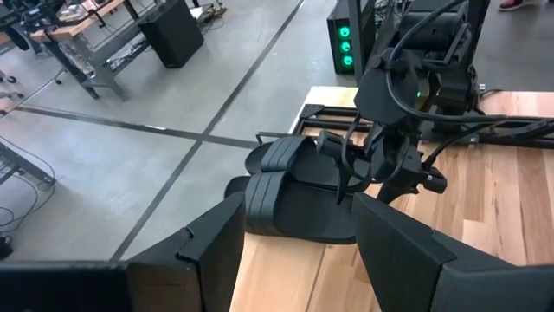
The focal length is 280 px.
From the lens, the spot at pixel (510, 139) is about 61.4 centimetres away.
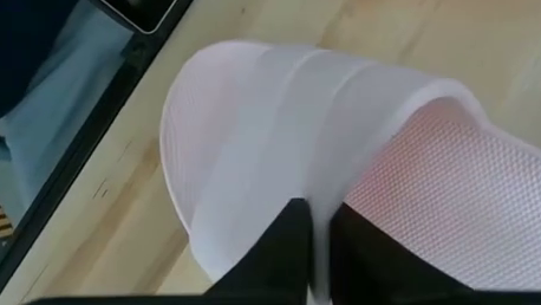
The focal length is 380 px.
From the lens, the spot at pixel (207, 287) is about 18.1 centimetres away.
